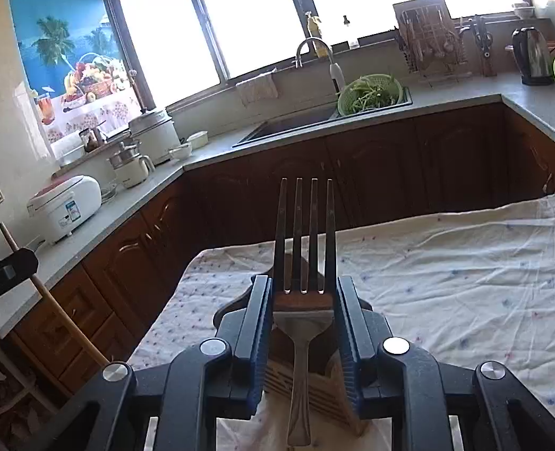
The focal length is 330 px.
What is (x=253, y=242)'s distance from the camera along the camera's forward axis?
65.78 inches

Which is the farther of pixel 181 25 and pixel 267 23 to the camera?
pixel 181 25

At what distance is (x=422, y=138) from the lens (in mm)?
1122

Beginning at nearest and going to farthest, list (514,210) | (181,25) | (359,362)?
(359,362)
(514,210)
(181,25)

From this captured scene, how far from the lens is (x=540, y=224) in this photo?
0.405 meters

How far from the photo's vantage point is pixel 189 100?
2.085 meters

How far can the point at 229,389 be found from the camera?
2.88 inches

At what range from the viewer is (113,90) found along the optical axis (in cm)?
196.1

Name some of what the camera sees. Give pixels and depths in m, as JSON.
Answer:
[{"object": "four-tined stainless steel fork", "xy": [302, 314], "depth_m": 0.115}, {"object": "white flower-print cloth", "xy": [506, 314], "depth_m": 0.327}, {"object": "slatted wooden utensil holder", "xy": [320, 389], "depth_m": 0.257}]

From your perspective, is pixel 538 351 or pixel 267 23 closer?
pixel 538 351

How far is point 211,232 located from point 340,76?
105.1 cm

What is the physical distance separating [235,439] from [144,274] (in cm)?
107.6

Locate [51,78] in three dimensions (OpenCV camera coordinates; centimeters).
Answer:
(-139.2, -84.0, 147.9)

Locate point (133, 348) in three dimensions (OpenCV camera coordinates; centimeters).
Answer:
(-57.8, 49.8, 115.6)

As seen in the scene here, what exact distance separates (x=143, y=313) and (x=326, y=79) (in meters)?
1.457

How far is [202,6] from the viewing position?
1787mm

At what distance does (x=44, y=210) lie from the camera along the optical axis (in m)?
1.091

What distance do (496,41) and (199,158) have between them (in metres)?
1.581
